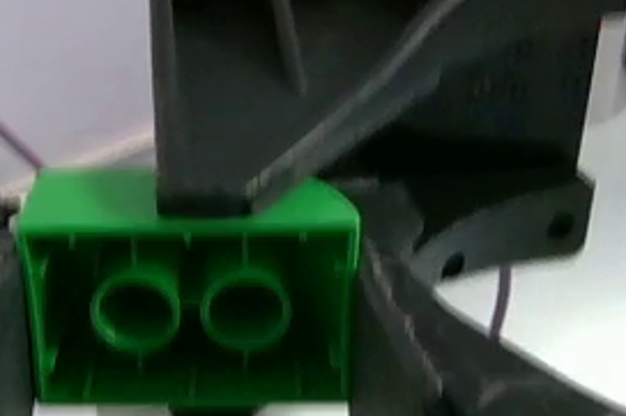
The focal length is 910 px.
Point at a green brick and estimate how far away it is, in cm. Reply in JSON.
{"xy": [155, 311], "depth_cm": 12.8}
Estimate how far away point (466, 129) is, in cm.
21.2
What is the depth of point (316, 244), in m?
0.128
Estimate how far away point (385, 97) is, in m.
0.154
